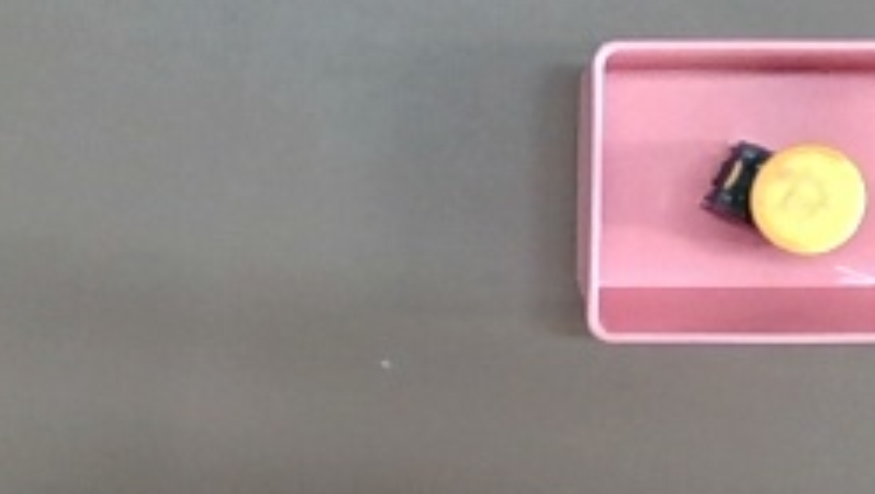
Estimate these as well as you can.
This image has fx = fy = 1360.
Input: Which border of the image, right or left, is nearer to the pink bin at pixel (666, 271)?
a: right
b: left
Output: a
Input: If you cut the picture in two and binned the half with the part of the pink bin at pixel (666, 271), which half, right or left, did you bin?
a: left
b: right
Output: b
Input: Which direction, right or left, would you tug the yellow button at pixel (806, 201) to get it nearer the middle of the image?
a: left
b: right
Output: a
